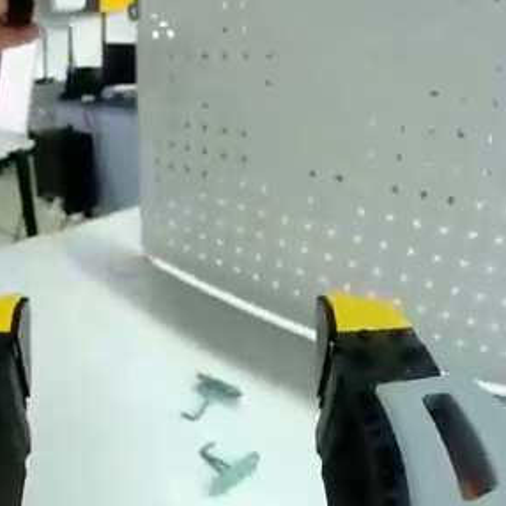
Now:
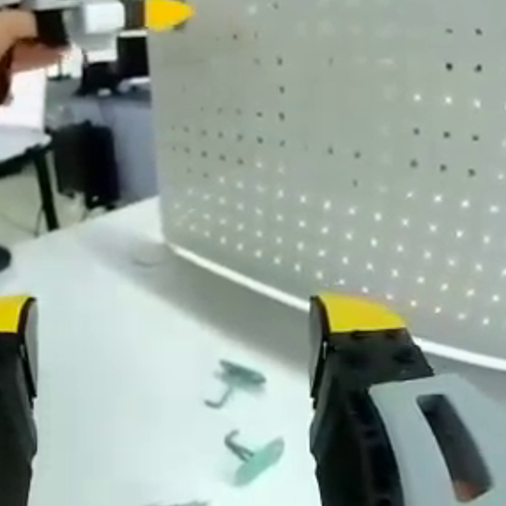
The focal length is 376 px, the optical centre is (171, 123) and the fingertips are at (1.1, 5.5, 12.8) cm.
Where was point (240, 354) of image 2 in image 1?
[216, 368]
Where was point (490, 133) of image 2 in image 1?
[472, 163]
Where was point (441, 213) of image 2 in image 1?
[420, 237]
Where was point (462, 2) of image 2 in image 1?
[448, 36]
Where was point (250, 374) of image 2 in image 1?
[226, 387]
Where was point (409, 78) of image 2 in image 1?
[393, 106]
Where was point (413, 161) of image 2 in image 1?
[394, 187]
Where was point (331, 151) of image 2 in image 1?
[313, 173]
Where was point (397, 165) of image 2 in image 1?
[378, 189]
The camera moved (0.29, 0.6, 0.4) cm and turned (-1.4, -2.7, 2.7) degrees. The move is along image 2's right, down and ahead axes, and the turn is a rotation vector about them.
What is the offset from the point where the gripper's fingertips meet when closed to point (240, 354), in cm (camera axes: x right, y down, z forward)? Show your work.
Same point in image 1: (216, 368)
Lens distortion: too large to triangulate
Estimated depth ≈ 29.4 cm
Right of the camera ≈ 6.3 cm
Down from the camera ≈ 21.3 cm
Offset = (right, down, depth) - fingertips = (6.3, 21.3, 29.4) - (1.1, 5.5, 12.8) = (5.2, 15.8, 16.6) cm
Is that point where the fingertips would close? no
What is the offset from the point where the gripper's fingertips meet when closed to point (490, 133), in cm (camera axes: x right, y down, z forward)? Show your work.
Same point in image 1: (472, 163)
Lens distortion: too large to triangulate
Estimated depth ≈ 19.8 cm
Right of the camera ≈ 23.1 cm
Down from the camera ≈ 0.7 cm
Offset = (right, down, depth) - fingertips = (23.1, 0.7, 19.8) - (1.1, 5.5, 12.8) = (22.0, -4.8, 7.0) cm
Is that point where the fingertips would close? no
